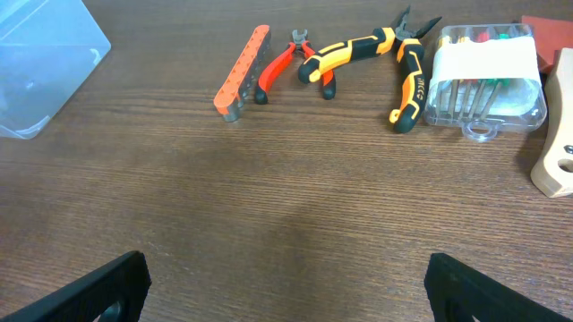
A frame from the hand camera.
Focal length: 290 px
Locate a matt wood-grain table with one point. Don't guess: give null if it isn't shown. <269, 205>
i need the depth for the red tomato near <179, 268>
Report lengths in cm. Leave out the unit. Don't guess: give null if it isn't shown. null
